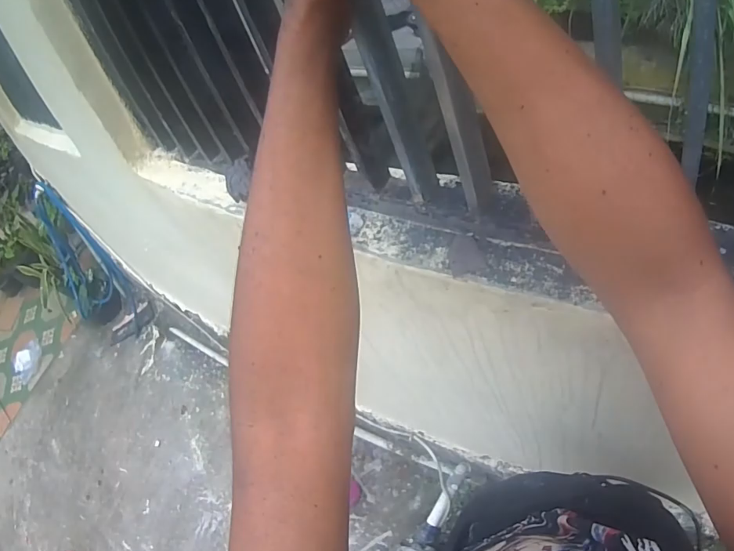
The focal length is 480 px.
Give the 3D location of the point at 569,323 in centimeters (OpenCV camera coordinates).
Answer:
(18.8, 4.9, 42.5)

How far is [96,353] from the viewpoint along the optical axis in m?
2.718

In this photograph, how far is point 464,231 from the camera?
0.491 meters

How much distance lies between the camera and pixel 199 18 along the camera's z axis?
0.455m

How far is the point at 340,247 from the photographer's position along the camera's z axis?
303mm

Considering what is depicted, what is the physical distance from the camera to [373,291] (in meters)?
0.595

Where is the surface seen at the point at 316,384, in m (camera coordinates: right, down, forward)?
(-0.030, 0.064, 0.277)

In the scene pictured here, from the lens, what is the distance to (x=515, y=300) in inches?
17.48

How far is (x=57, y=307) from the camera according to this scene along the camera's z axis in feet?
9.458

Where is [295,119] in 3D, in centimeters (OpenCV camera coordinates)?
(-4.6, -9.5, 28.7)

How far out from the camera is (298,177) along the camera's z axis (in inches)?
11.27

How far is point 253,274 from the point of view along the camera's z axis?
0.933 ft
